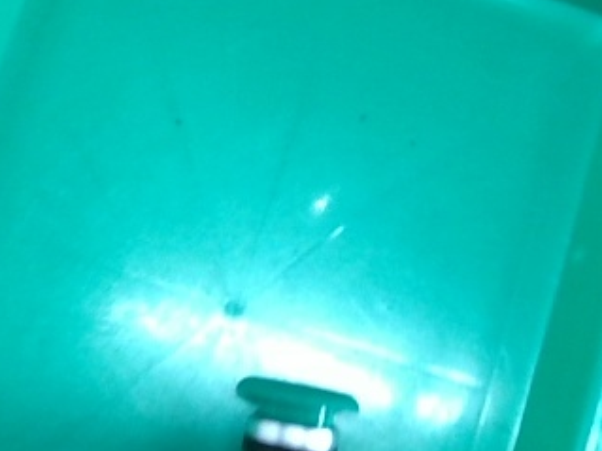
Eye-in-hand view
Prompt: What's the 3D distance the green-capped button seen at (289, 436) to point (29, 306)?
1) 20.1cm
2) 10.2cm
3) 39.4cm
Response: 2)

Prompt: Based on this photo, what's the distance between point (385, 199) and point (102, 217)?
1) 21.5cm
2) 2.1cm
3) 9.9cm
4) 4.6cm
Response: 3)

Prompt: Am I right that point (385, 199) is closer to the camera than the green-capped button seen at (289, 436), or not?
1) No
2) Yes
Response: 1)

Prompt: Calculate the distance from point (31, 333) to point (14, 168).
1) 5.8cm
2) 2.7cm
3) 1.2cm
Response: 1)

